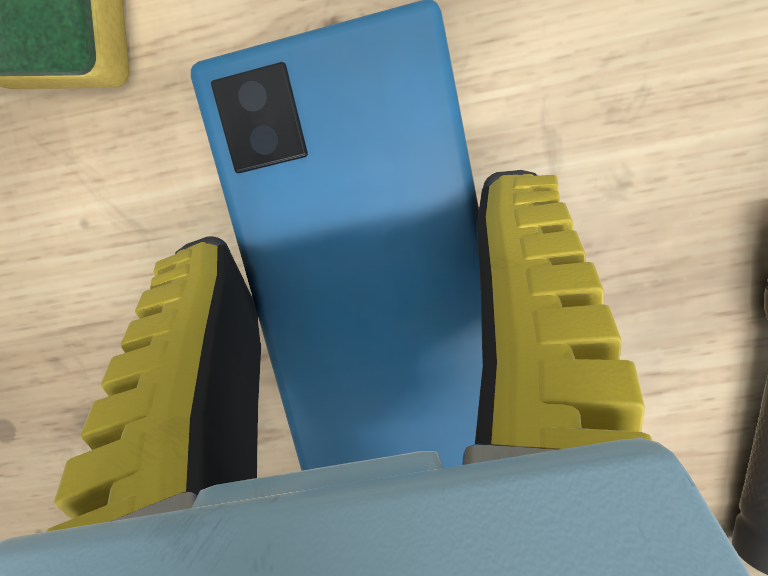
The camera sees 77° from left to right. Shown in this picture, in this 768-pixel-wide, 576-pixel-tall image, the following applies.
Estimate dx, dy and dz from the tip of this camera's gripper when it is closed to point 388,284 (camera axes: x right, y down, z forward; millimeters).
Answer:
(8, 8, 2)

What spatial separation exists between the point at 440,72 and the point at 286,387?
10.3cm

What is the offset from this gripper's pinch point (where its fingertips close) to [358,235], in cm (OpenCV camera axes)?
(-0.1, -0.6, 0.0)

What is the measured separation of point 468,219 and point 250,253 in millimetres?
65

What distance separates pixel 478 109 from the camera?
21.5 centimetres

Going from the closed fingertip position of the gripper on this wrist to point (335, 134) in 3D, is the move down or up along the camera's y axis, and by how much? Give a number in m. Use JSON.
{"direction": "up", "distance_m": 0.034}

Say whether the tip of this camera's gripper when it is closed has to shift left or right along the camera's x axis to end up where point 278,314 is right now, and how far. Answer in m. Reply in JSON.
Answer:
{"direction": "left", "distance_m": 0.025}

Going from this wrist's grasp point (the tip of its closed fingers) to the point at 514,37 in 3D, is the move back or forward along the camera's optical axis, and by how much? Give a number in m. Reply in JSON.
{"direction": "forward", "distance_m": 0.069}

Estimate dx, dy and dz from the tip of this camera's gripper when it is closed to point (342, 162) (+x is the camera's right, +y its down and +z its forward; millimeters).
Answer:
(-5, -26, -4)

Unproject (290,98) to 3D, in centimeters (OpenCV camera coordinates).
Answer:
(-2.6, -5.2, 13.3)

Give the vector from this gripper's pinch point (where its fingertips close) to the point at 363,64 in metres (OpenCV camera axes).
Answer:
(0.001, -0.052, -0.009)

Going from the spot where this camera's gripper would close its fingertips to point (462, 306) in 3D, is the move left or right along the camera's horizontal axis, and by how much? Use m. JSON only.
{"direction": "right", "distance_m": 0.030}

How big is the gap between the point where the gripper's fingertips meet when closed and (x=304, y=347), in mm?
34

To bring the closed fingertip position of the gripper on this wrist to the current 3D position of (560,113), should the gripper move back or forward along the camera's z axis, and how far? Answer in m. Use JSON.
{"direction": "forward", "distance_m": 0.073}

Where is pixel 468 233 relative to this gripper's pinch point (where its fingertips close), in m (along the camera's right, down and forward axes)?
(0.031, -0.006, -0.002)

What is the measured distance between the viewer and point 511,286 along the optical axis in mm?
89

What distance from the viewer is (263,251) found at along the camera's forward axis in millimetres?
143

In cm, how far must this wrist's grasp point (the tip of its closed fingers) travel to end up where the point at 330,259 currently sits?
0.9

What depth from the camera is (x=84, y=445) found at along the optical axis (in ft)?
0.849

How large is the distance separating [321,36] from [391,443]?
121mm
